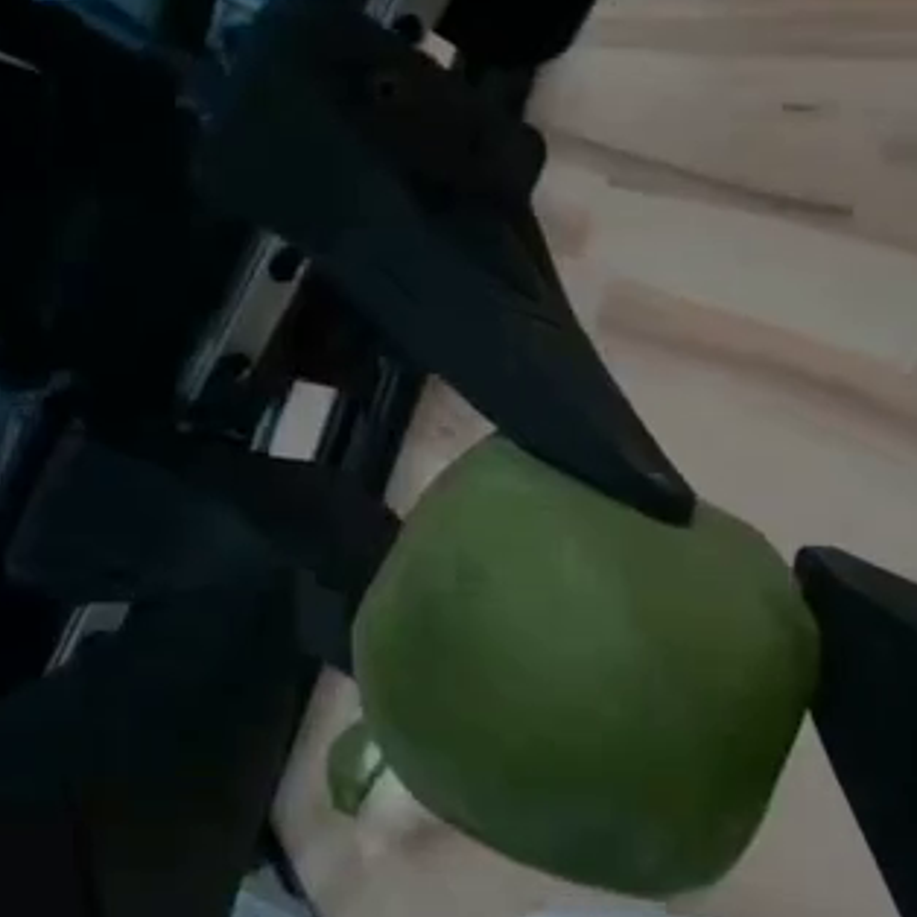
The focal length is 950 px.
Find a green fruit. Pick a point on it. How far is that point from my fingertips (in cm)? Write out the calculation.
Where the fingertips would meet: at (557, 583), depth ≈ 10.9 cm
Green fruit: at (588, 638), depth ≈ 9.6 cm
Ahead = object depth − fingertip depth = 9.6 − 10.9 = -1.3 cm
Right of the fingertips ≈ 0.2 cm
Down from the fingertips ≈ 0.4 cm
Straight-line distance = √(ahead² + right² + down²) = √((-1.3)² + 0.2² + 0.4²) = 1.4 cm
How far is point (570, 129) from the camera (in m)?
0.532
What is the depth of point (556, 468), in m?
0.110
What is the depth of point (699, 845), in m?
0.098
